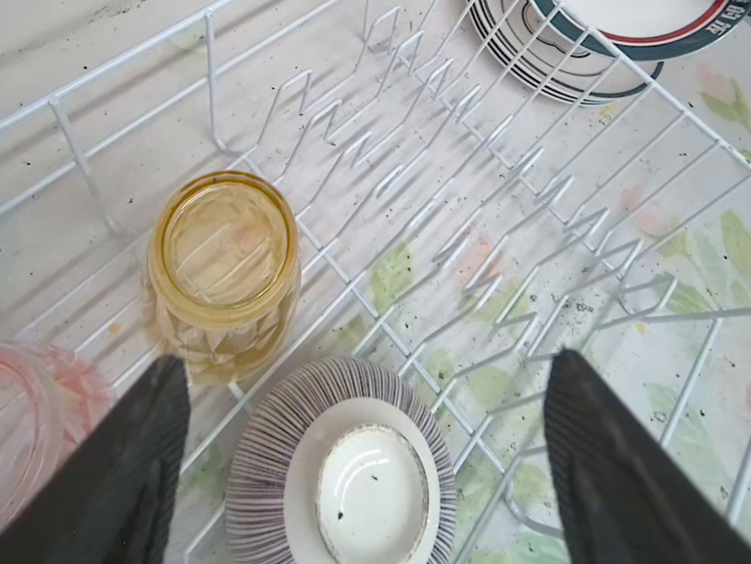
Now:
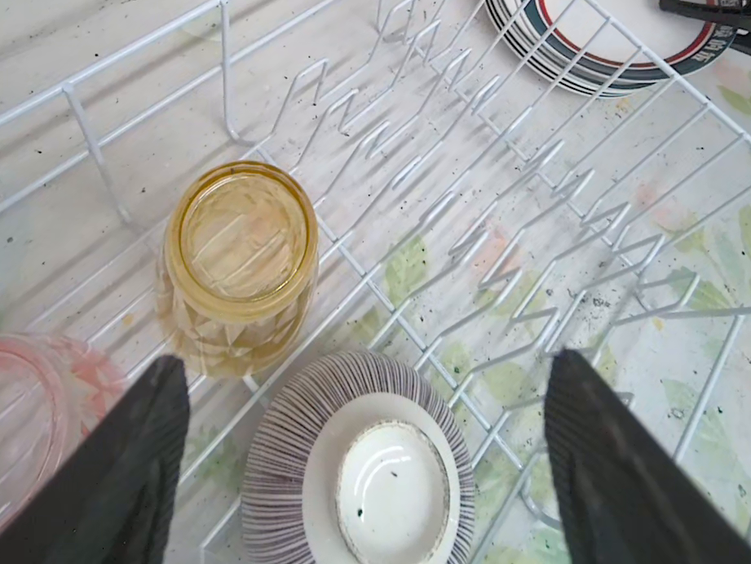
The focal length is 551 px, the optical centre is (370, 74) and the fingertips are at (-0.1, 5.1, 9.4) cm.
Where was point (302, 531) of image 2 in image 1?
[284, 535]
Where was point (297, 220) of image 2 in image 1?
[278, 228]
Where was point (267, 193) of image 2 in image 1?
[249, 202]
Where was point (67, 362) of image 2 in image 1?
[52, 371]
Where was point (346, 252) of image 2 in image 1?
[331, 260]
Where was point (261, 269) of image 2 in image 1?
[245, 278]
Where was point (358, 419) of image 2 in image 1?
[339, 423]
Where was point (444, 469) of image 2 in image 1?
[424, 472]
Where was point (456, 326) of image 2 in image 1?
[439, 332]
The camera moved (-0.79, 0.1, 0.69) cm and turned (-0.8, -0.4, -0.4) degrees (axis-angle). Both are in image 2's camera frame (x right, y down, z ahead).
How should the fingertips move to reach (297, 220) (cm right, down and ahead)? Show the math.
Match in image 1: (278, 228)
Lens distortion: small
Corrected for the turn = (278, 228) rotated by (0.8, 0.4, 0.4) degrees = (281, 219)
Shift in x = 281 - 297 = -16 px
Pixels from centre = 281 - 370 = -89 px
Depth = (focal length * move right - pixels from centre * move ahead) / shift = (551 * (-0.79) - (-89) * 0.69) / (-16) = (-435.29 - (-61.41)) / (-16) = -373.88 / (-16) = 23.4 cm
Right of the camera ≈ -3.1 cm
Down from the camera ≈ 5.8 cm
Offset = (right, down, depth) - fingertips = (-3.1, 5.8, 23.4) - (-0.1, 5.1, 9.4) = (-3.0, 0.7, 14.0) cm
Would the fingertips close on that exact spot? no
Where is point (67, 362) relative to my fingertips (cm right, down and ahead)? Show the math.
Match in image 1: (52, 371)
Lens distortion: small, but non-square pixels can throw off triangulation
Estimated depth ≈ 19.8 cm
Right of the camera ≈ -10.9 cm
Down from the camera ≈ 9.7 cm
Offset = (right, down, depth) - fingertips = (-10.9, 9.7, 19.8) - (-0.1, 5.1, 9.4) = (-10.8, 4.6, 10.4) cm
Would the fingertips close on that exact spot? no
